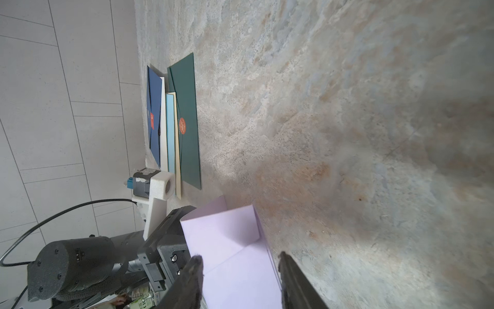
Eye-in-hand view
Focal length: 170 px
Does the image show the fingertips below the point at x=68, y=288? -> No.
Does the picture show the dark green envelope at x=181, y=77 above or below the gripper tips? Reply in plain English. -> The dark green envelope at x=181, y=77 appears above the gripper tips in the picture.
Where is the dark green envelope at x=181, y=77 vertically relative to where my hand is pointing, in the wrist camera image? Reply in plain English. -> Go 0.077 m up.
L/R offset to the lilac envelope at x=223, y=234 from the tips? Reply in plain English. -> That's 0.011 m left.
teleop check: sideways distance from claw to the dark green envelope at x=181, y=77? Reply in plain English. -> About 0.116 m left.
